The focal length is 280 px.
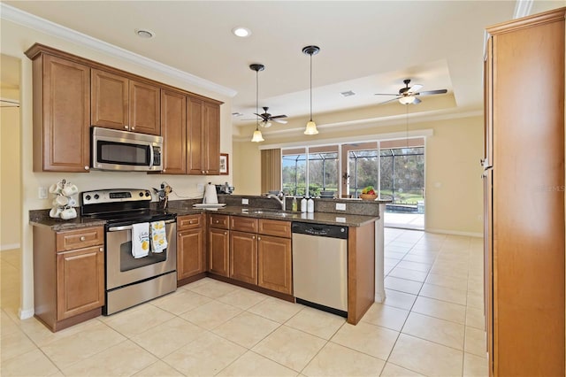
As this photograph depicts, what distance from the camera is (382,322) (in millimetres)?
2572

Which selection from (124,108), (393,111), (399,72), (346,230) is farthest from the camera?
(393,111)

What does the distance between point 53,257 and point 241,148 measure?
8004mm

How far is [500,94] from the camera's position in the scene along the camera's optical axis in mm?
1475

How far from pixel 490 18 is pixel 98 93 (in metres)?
3.89

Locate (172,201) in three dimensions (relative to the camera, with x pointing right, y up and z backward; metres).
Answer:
(-1.55, -0.18, -3.94)

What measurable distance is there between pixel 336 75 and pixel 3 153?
226 inches

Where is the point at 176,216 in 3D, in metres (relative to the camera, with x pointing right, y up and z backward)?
(-1.24, -0.32, -3.29)

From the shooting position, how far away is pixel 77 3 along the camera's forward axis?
2.42 meters

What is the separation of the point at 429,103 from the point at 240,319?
594 centimetres

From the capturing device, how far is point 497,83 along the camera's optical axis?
1.48 m

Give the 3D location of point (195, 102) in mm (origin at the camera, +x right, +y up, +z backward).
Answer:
(-1219, 1195, -3912)

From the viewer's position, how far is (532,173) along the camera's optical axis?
4.61 ft

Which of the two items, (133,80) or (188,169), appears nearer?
(133,80)

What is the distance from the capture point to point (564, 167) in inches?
52.3

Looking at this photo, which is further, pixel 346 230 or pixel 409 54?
pixel 409 54

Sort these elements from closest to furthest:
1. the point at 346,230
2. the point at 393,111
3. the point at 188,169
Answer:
the point at 346,230 < the point at 188,169 < the point at 393,111

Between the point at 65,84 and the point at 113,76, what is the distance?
0.48 metres

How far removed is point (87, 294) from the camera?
8.33ft

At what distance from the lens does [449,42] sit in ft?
10.2

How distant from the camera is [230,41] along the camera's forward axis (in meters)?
3.06

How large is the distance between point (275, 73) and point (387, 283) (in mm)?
3192

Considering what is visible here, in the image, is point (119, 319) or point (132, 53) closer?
point (119, 319)
